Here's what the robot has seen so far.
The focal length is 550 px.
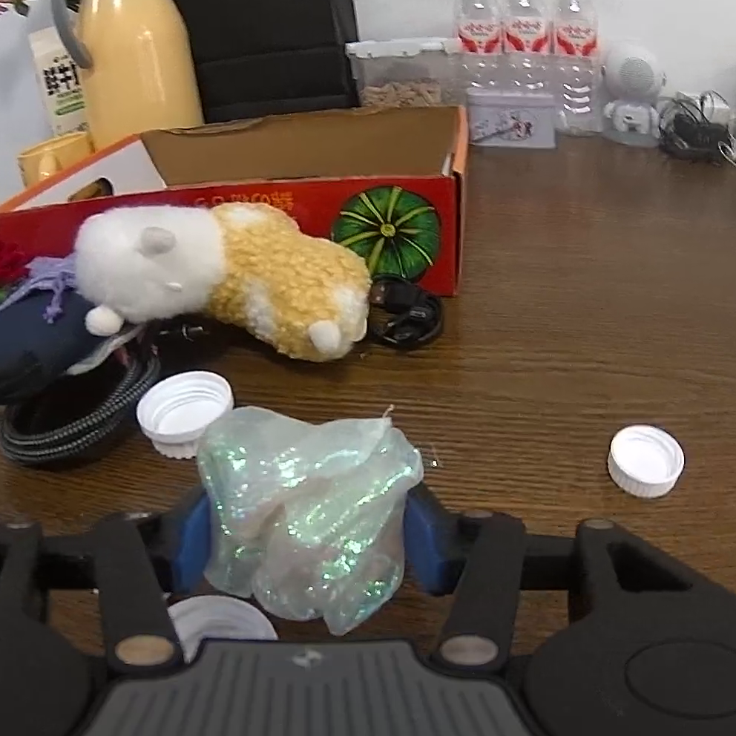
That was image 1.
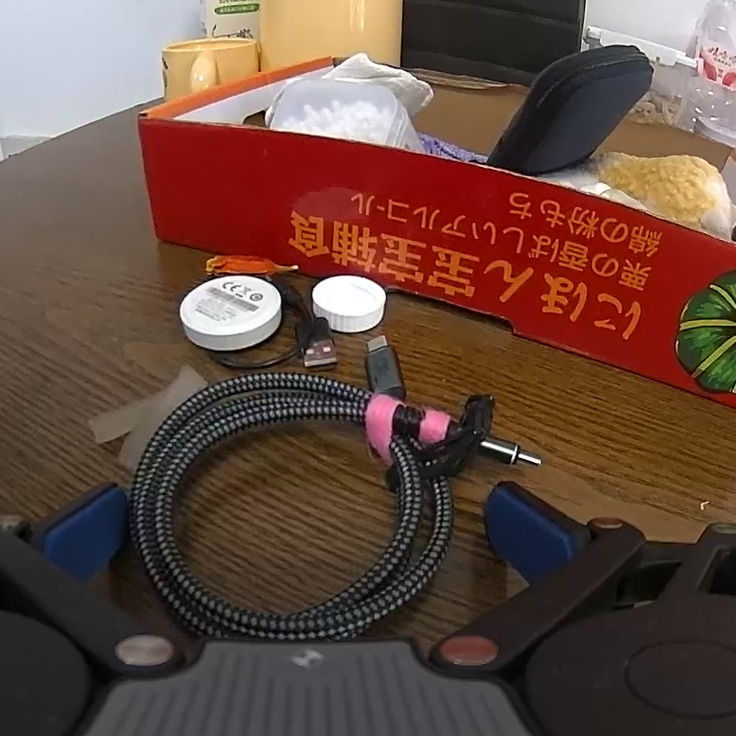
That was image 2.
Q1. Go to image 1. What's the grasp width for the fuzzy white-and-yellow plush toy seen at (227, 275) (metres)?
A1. I'd put it at 0.057 m.

